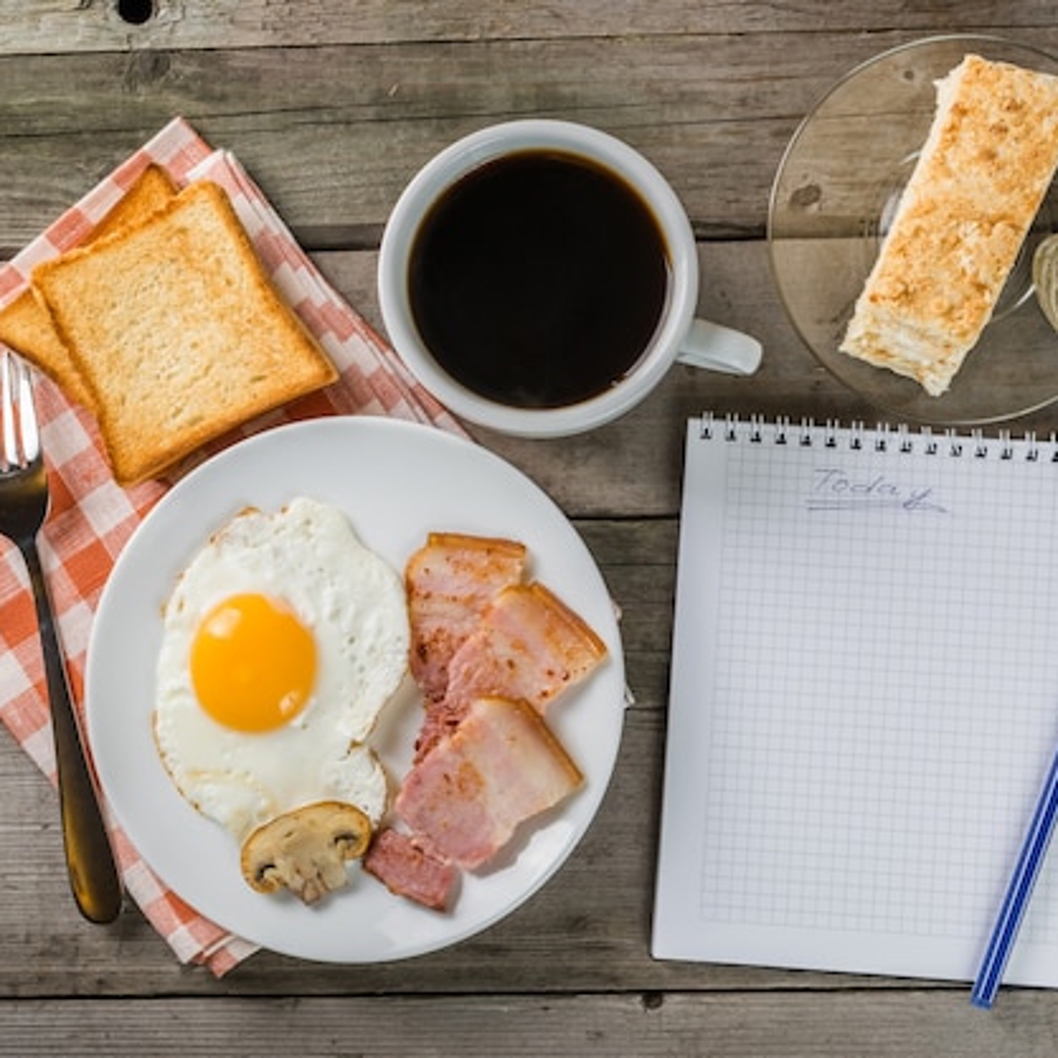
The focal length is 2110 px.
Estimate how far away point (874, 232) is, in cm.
72.8
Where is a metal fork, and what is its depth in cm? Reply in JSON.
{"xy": [19, 523], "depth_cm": 72.1}
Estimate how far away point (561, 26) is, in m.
0.745
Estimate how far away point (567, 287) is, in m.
0.691
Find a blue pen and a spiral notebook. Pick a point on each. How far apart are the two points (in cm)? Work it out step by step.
Blue pen: at (1049, 810), depth ≈ 73.2 cm
Spiral notebook: at (881, 696), depth ≈ 74.3 cm
Gap across the image ≈ 6.9 cm
Depth gap = 74.3 − 73.2 = 1.1 cm
Straight-line distance = √(gap across the image² + depth gap²) = √(6.9² + 1.1²) = 7.0 cm
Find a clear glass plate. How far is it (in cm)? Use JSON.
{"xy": [868, 189], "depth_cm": 72.7}
